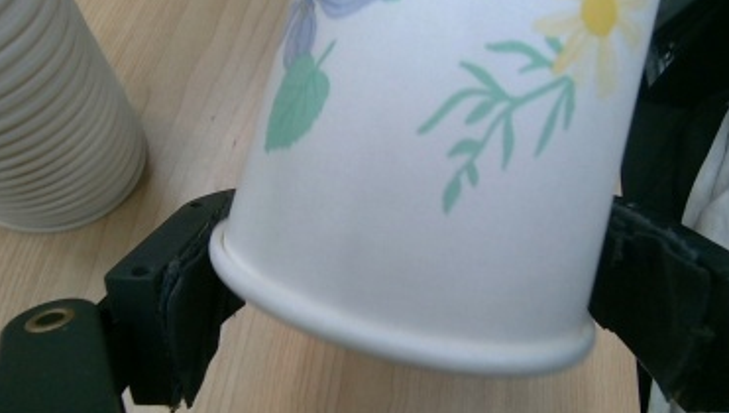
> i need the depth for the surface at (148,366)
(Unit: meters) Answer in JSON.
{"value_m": 0.072}
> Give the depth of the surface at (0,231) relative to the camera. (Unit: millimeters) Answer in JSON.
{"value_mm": 173}
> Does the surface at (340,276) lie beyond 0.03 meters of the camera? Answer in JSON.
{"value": true}
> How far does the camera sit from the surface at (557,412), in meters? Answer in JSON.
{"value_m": 0.183}
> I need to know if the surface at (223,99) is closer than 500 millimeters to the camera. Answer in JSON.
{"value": true}
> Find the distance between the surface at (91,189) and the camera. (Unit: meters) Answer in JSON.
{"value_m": 0.166}
